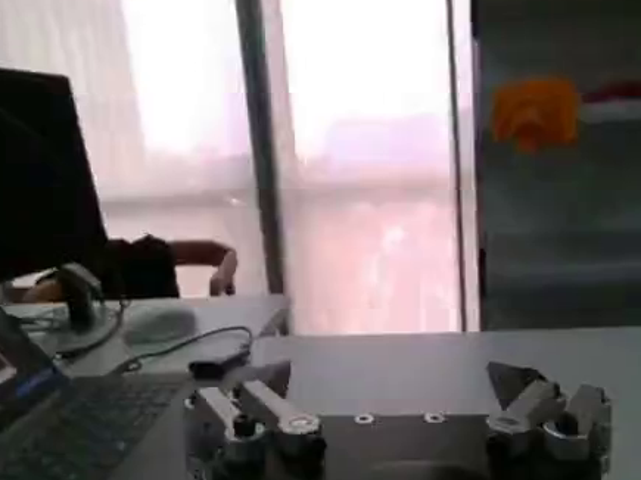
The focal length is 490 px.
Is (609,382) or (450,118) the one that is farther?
(450,118)

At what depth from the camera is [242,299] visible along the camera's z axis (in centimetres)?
86.3

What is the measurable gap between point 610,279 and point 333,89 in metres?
1.099

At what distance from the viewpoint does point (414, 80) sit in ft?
5.371

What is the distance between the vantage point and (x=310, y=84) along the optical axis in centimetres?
174.0

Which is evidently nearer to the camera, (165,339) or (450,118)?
(165,339)

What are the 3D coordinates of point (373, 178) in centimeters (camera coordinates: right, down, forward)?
(19.2, -21.8, 173.5)

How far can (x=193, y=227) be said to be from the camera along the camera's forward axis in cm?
195.0

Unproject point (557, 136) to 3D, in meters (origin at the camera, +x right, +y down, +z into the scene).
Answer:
(0.518, -0.227, 1.024)

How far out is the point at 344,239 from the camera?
71.05 inches

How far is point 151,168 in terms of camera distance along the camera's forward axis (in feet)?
6.377

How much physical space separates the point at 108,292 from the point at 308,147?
83.1 centimetres

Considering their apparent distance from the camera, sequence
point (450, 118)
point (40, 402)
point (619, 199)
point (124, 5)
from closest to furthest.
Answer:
point (40, 402) < point (619, 199) < point (450, 118) < point (124, 5)

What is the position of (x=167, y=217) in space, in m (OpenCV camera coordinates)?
(-0.597, -0.089, 1.966)

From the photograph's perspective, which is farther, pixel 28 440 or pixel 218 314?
pixel 218 314

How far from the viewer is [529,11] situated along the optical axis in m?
1.352

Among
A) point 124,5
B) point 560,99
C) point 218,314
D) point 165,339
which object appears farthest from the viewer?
point 124,5

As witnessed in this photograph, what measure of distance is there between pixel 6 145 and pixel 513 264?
1.035 meters

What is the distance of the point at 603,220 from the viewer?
1383 millimetres

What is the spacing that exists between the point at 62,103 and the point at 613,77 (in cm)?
138.9

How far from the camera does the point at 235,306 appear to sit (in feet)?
2.717

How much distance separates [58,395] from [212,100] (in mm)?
1481

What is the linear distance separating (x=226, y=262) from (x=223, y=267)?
0.170 ft
